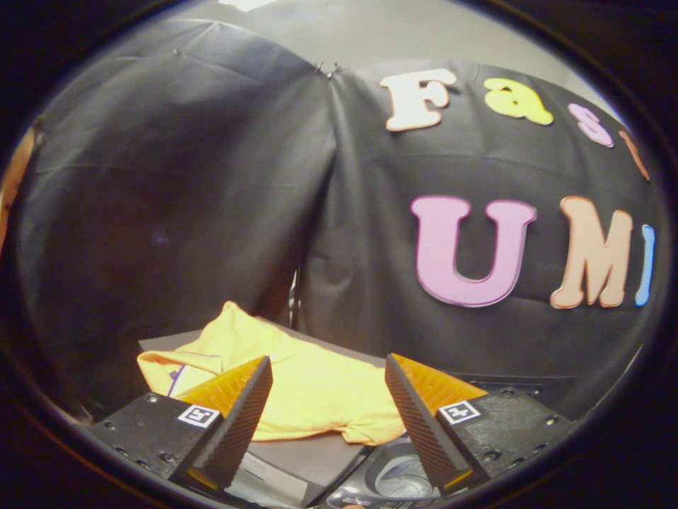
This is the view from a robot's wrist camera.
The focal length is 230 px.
Along the viewing direction, how far away is point (414, 305)?
[1] 14.0 in
[2] 22.7 in
[2] 22.7 in
Depth reading at point (510, 343)?
[1] 10.2 in
[2] 16.4 in
[3] 6.3 in
[2] 16.4 in
Under 15 in from the camera, point (443, 227)?
[1] No
[2] Yes
[1] No
distance from camera to point (462, 314)?
[1] 30.3 in
[2] 46.6 in
[3] 19.7 in
[3] 19.7 in
Can you tell how far point (478, 314) is from the camera?
[1] 12.2 in
[2] 18.7 in
[2] 18.7 in
Any idea how far point (510, 343) is from point (443, 227)?
[1] 28.0 in
[2] 51.8 in
[3] 15.2 in
[3] 15.2 in
